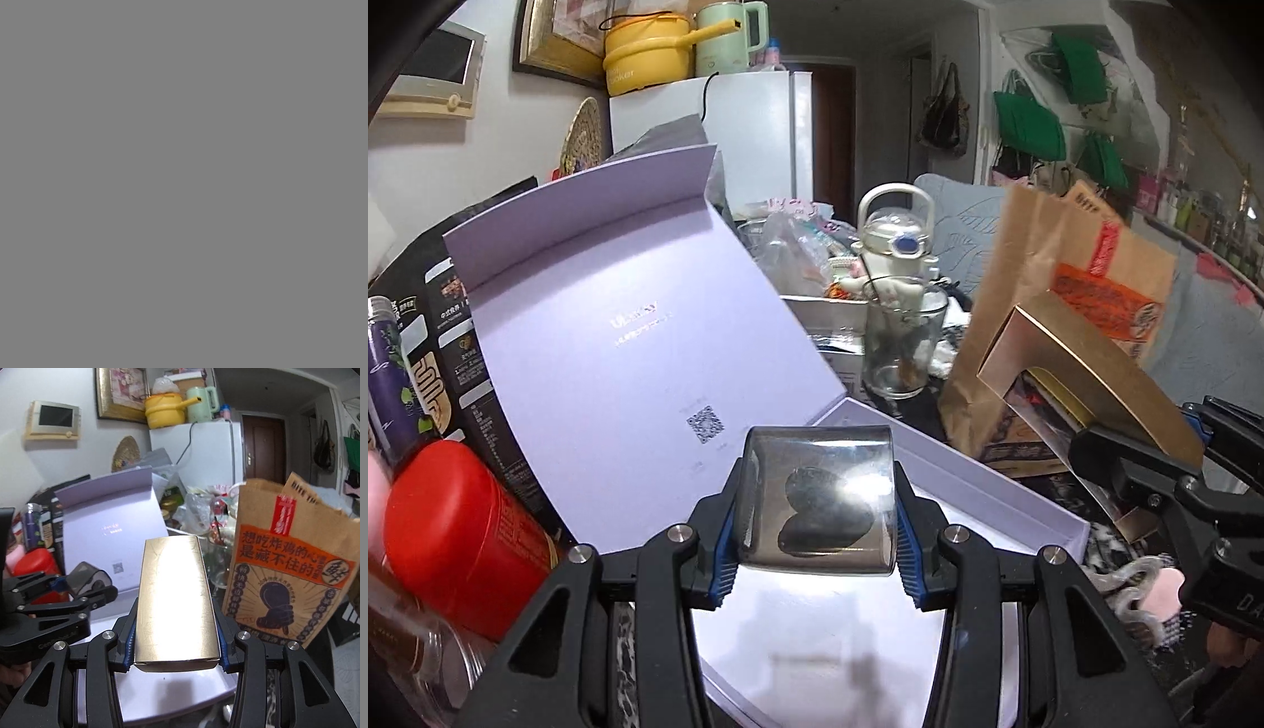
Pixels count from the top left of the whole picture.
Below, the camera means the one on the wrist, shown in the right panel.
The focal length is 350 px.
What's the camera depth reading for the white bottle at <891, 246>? Somewhere near 35.7 centimetres.
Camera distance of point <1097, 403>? Roughly 8.4 centimetres.
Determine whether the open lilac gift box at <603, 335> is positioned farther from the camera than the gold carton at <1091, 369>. yes
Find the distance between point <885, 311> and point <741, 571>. It comes to 26.6 centimetres.
